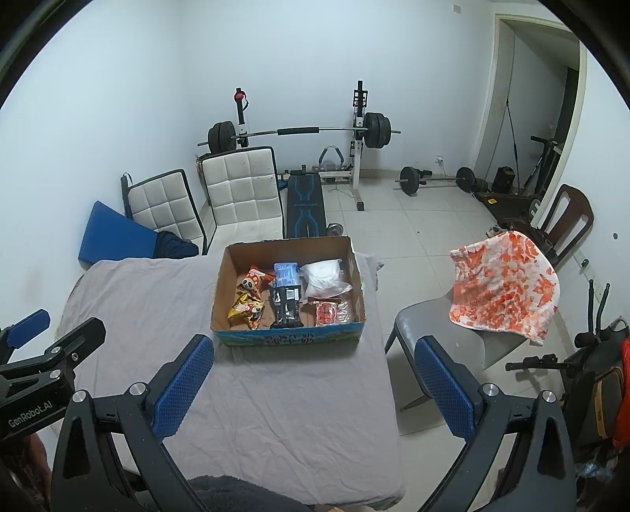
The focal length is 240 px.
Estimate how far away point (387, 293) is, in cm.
153.1
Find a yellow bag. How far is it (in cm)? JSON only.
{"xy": [245, 308], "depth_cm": 58.6}
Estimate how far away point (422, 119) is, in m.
1.936
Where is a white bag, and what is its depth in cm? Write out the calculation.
Position in the image: (325, 278)
Edge pixels: (321, 261), (327, 298)
Span in pixels = sqrt((327 - 321)^2 + (298 - 261)^2) = 37 px
Physical span: about 10.2 cm
Depth = focal length * physical span / span in pixels = 240 * 10.2 / 37 = 66.2 cm
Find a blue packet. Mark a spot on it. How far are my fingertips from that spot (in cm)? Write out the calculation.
Where the fingertips would meet: pixel (315, 334), depth: about 12.9 cm
Blue packet: pixel (286, 273), depth: about 66.1 cm
Forward = object depth - fingertip depth = 66.1 - 12.9 = 53.2 cm
Right of the fingertips: about -7.5 cm
Down from the fingertips: about -2.1 cm
Distance = sqrt(forward^2 + right^2 + down^2) = sqrt(53.2^2 + (-7.5)^2 + (-2.1)^2) = 53.8 cm
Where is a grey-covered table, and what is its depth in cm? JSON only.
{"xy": [150, 292], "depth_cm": 68.1}
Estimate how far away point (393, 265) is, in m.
1.680
